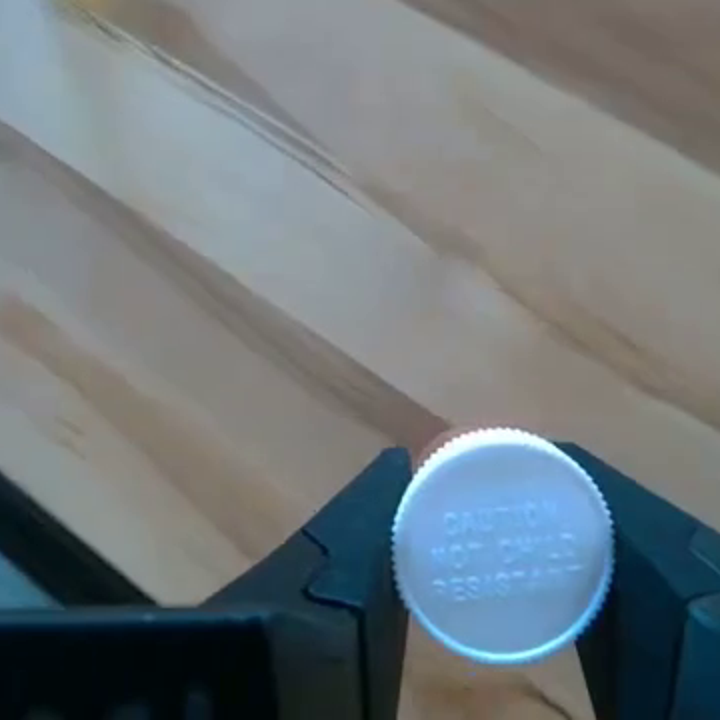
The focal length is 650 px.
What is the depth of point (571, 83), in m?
0.165
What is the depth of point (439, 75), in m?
0.173
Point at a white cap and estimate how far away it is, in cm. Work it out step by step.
Pixel: (503, 523)
Opposite edges: (502, 429), (502, 663)
Span in pixels = 663 - 429 = 234 px
Real span: about 2.7 cm
Distance from the camera = focal length * real span / span in pixels = 650 * 2.7 / 234 = 7.5 cm
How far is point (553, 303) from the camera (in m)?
0.167
